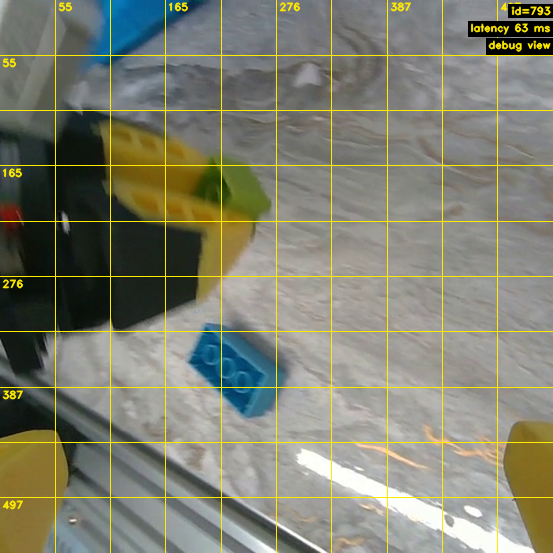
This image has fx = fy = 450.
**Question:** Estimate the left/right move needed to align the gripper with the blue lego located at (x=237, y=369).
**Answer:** 27 millimetres to the left

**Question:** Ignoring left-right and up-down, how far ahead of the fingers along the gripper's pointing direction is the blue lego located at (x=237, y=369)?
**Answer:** ~162 millimetres

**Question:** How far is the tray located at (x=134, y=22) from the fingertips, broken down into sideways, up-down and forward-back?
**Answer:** 134 millimetres to the left; 109 millimetres up; 400 millimetres forward

